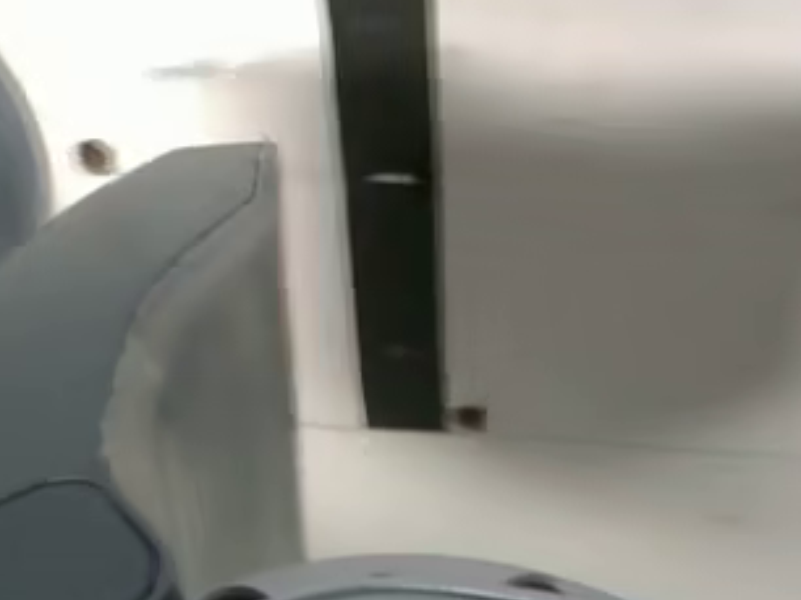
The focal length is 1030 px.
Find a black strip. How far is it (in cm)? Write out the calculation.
Position in the image: (375, 64)
Edges: (330, 85), (434, 80)
Size in pixels = √((434 - 330)² + (85 - 80)²) = 104 px
Physical size ≈ 2.0 cm
Distance from the camera = focal length × physical size / size in pixels = 1030 × 2.0 / 104 = 19.8 cm
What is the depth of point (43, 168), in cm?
21.8
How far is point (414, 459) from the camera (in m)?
0.248
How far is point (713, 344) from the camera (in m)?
0.212
